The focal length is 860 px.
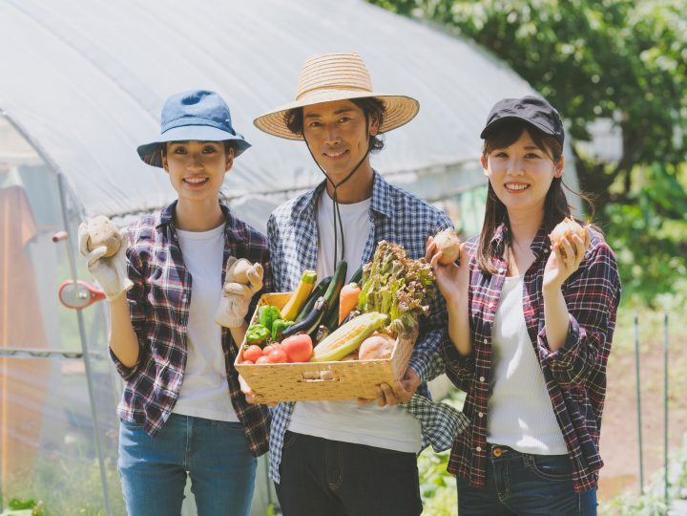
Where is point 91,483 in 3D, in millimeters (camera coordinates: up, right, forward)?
(-1074, -1207, 4090)

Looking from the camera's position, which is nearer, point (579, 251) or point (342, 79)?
point (579, 251)

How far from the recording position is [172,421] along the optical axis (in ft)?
9.84

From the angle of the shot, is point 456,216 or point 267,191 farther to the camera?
point 456,216

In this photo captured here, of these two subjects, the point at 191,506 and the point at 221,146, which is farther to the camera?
the point at 191,506

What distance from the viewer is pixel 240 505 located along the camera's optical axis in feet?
10.2

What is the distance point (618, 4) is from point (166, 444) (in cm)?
1090

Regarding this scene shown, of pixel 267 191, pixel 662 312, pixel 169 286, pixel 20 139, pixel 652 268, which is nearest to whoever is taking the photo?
pixel 169 286

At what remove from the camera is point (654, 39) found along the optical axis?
12.0m

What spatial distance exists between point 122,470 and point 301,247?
1018 millimetres

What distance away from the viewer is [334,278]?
2.88 m

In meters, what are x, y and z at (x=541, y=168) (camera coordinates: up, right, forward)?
(0.29, 0.64, 2.75)

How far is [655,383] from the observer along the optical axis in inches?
298

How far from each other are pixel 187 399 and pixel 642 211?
33.1 feet

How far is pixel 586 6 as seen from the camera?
11.3 m

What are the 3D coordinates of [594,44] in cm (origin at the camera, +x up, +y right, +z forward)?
(288, 340, 1155)

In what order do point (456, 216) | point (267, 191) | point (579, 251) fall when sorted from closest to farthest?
1. point (579, 251)
2. point (267, 191)
3. point (456, 216)

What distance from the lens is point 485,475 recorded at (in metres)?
2.75

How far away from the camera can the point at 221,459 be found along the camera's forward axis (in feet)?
10.0

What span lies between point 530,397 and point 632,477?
3.61m

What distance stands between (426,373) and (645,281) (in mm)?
8462

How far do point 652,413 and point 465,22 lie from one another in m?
6.37

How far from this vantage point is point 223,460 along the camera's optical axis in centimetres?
306
